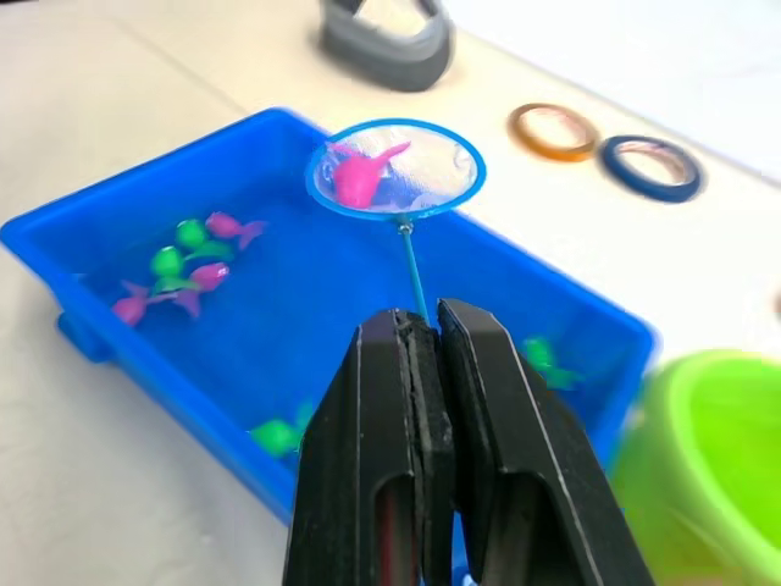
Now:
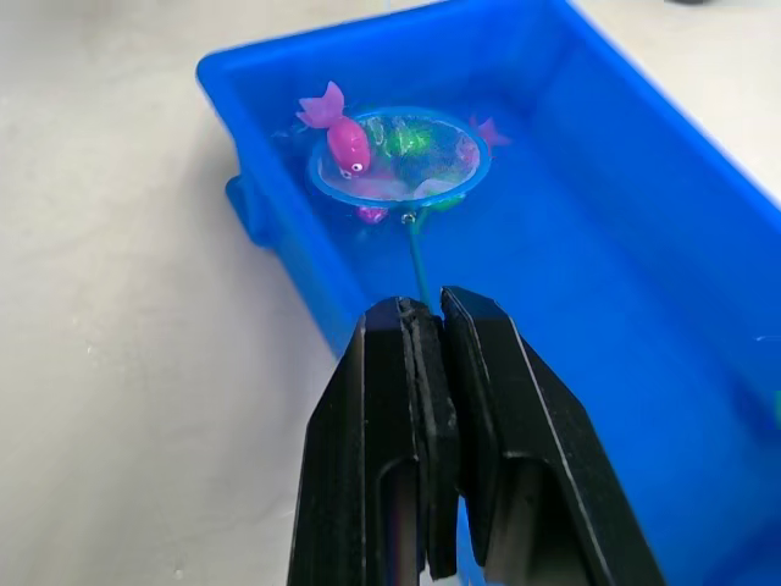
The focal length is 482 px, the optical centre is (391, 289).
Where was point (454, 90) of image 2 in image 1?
[238, 198]
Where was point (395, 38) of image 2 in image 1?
[171, 173]
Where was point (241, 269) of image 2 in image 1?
[85, 387]
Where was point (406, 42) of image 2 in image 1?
[182, 173]
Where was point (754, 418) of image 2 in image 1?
hidden
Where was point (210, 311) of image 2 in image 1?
[62, 431]
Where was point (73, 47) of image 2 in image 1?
out of view
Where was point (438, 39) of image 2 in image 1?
[208, 166]
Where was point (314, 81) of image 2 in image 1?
[110, 220]
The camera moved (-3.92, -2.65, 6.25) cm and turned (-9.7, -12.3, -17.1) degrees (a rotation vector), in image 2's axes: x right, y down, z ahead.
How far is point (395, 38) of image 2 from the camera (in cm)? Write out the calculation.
In image 1: (171, 173)
Lens distortion: small
With the camera's turn undone = (171, 173) rotated by (9.7, 12.3, 17.1) degrees = (330, 48)
Parallax in x = 330 - 395 = -65 px
Pixels from centre = 330 - 391 = -61 px
Depth = (focal length * move right - pixels from centre * move ahead) / parallax = (482 * (-3.92) - (-61) * 6.25) / (-65) = (-1889.44 - (-381.25)) / (-65) = -1508.19 / (-65) = 23.2 cm
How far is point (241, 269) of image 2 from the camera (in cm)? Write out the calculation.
In image 1: (85, 387)
Lens distortion: small
With the camera's turn undone = (85, 387) rotated by (9.7, 12.3, 17.1) degrees = (213, 230)
Parallax in y = 230 - 269 = -39 px
Pixels from centre = 230 - 289 = -59 px
Depth = (focal length * move down - pixels from centre * move ahead) / parallax = (482 * (-2.65) - (-59) * 6.25) / (-39) = (-1277.3 - (-368.75)) / (-39) = -908.55 / (-39) = 23.3 cm
